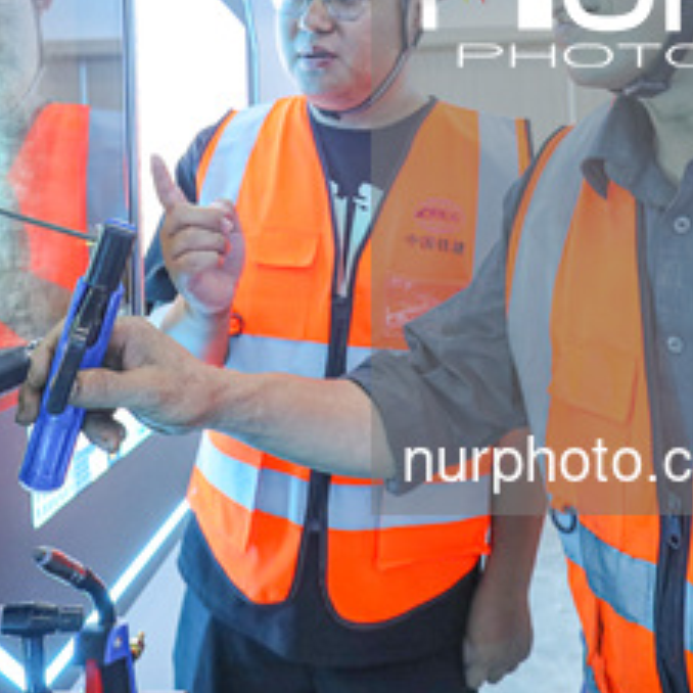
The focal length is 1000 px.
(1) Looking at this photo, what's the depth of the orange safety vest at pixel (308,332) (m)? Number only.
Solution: 1.165
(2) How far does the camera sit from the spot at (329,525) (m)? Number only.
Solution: 1.097
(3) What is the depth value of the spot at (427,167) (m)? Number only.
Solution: 1.220
